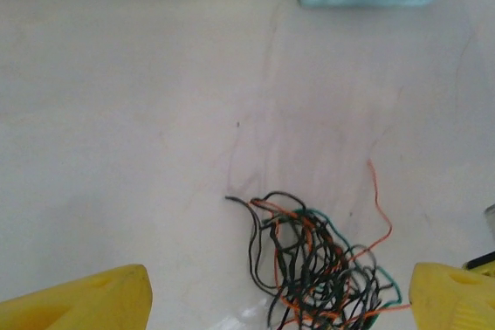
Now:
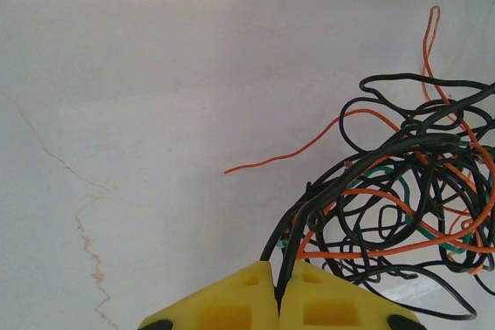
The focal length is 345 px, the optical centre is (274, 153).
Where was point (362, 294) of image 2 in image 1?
on the gripper
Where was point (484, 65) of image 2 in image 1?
[270, 92]
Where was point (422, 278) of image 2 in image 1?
[223, 320]
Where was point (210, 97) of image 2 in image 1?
out of view
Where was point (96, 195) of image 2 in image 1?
out of view
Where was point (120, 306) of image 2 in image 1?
out of view
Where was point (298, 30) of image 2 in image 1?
[43, 67]
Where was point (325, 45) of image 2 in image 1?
[82, 82]
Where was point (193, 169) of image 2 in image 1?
out of view
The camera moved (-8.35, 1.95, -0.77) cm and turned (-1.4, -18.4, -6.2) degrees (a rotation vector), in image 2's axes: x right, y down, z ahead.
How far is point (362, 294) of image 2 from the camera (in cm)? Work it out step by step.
In image 1: it moves with the camera, so can't triangulate
Depth ≈ 7.3 cm
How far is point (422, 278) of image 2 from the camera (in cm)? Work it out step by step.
In image 1: (223, 320)
Lens distortion: small
Without the rotation = (223, 320) rotated by (1.4, 18.4, 6.2) degrees = (317, 309)
Disparity in x = 317 − 422 = -105 px
Pixels from centre = 317 − 274 = 43 px
Depth = (focal length × move right − pixels from centre × move ahead) / disparity = (345 × (-8.35) − 43 × (-0.77)) / (-105) = (-2880.75 − (-33.11)) / (-105) = -2847.64 / (-105) = 27.1 cm
